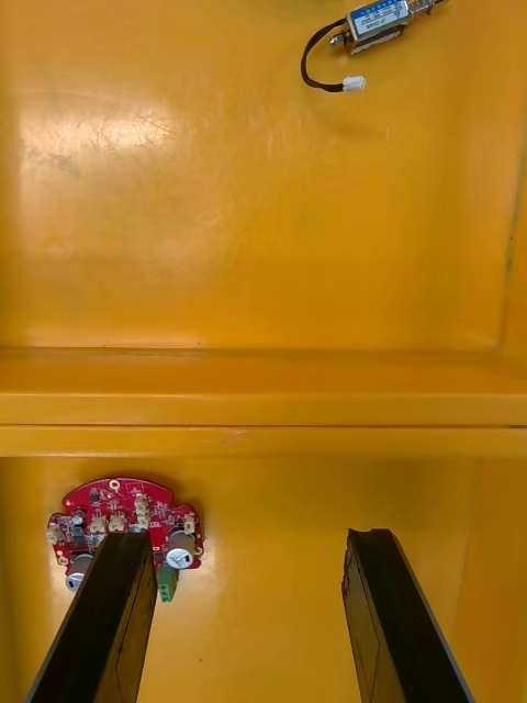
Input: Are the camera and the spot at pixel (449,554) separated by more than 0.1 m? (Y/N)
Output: Y
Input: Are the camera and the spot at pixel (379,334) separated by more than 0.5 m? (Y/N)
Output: N
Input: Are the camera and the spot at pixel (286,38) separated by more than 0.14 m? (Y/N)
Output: Y
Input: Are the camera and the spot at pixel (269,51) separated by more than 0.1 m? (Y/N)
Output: Y
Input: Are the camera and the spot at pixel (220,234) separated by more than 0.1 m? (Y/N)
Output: Y
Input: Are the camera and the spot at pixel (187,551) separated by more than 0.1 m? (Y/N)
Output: Y
